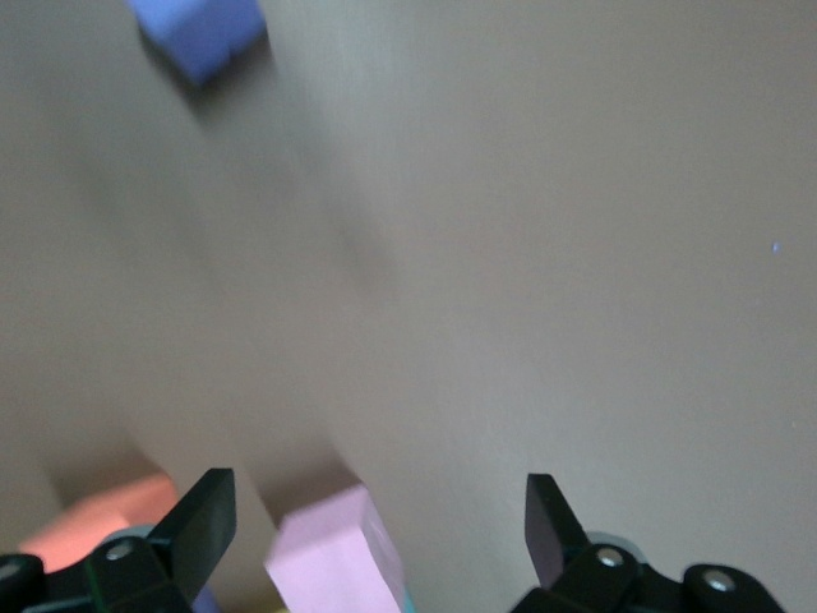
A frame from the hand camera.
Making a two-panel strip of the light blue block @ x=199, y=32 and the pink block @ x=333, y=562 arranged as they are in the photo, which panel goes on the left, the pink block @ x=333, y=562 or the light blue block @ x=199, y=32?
The light blue block
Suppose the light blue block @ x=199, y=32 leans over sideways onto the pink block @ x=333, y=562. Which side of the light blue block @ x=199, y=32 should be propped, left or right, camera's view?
Right
